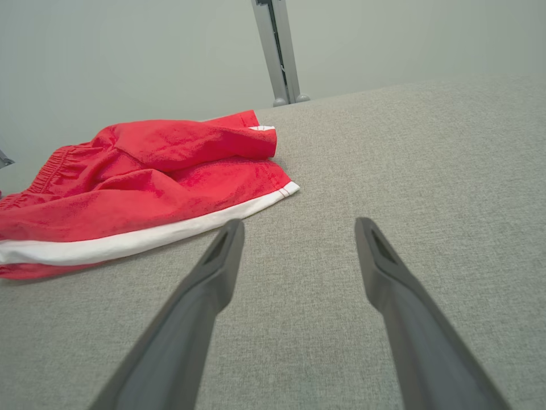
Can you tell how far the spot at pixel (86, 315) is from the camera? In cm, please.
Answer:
23.5 centimeters
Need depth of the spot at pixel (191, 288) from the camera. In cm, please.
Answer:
7.8 centimeters
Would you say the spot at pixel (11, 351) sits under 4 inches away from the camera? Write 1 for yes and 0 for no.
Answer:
0
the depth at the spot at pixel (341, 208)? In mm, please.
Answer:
248 millimeters
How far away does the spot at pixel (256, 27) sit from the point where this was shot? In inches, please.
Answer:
27.5 inches
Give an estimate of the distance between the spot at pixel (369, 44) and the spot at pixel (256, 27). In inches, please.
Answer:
11.4 inches
